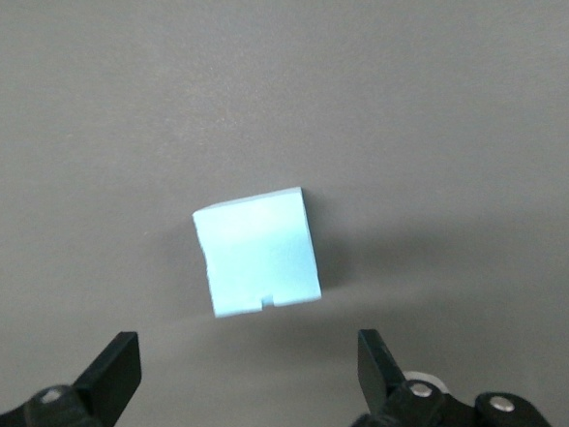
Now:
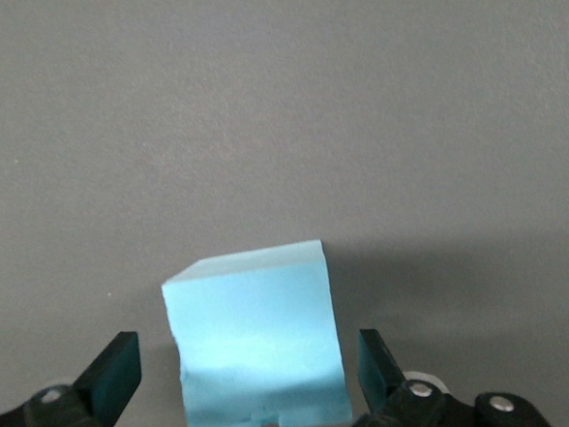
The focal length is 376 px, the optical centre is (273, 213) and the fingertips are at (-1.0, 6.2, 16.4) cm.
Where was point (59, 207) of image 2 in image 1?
[104, 169]
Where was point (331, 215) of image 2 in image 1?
[308, 168]
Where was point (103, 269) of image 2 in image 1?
[140, 215]
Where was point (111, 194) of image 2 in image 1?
[144, 158]
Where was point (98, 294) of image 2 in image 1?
[137, 234]
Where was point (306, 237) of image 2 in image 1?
[290, 185]
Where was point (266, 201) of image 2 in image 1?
[260, 160]
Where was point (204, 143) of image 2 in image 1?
[212, 118]
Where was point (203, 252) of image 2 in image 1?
[215, 199]
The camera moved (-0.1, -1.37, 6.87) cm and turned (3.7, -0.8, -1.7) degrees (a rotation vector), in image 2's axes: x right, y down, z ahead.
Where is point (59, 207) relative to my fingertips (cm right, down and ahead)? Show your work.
Same point in image 1: (104, 169)
Lens distortion: small
Without the rotation = (104, 169) rotated by (-3.7, 0.8, 1.7) degrees = (112, 189)
Parallax in x = 112 - 59 = 53 px
Pixels from centre = 112 - 273 = -161 px
Depth = (focal length * move right - pixels from centre * move ahead) / parallax = (376 * (-0.1) - (-161) * 6.87) / 53 = (-37.6 - (-1106.07)) / 53 = 1068.47 / 53 = 20.2 cm
Right of the camera = (x - centre x) * depth / focal length = (59 - 273) * 20.2 / 376 = -11.5 cm
Down from the camera = (y - centre y) * depth / focal length = (207 - 213) * 20.2 / 376 = -0.3 cm
From the fingertips = (right, down, depth) - fingertips = (-11.5, -0.3, 20.2) - (-1.0, 6.2, 16.4) = (-10.5, -6.5, 3.8) cm
If I closed now, would that point be between the fingertips? no
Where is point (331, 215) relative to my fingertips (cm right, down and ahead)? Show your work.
Same point in image 1: (308, 168)
Lens distortion: small
Without the rotation = (308, 168) rotated by (-3.7, 0.8, 1.7) degrees = (314, 194)
Parallax in y = 194 - 215 = -21 px
Pixels from centre = 194 - 213 = -19 px
Depth = (focal length * move down - pixels from centre * move ahead) / parallax = (376 * (-1.37) - (-19) * 6.87) / (-21) = (-515.12 - (-130.53)) / (-21) = -384.59 / (-21) = 18.3 cm
Right of the camera = (x - centre x) * depth / focal length = (331 - 273) * 18.3 / 376 = 2.8 cm
Down from the camera = (y - centre y) * depth / focal length = (215 - 213) * 18.3 / 376 = 0.1 cm
From the fingertips = (right, down, depth) - fingertips = (2.8, 0.1, 18.3) - (-1.0, 6.2, 16.4) = (3.8, -6.1, 1.9) cm
If I closed now, would that point be between the fingertips? no
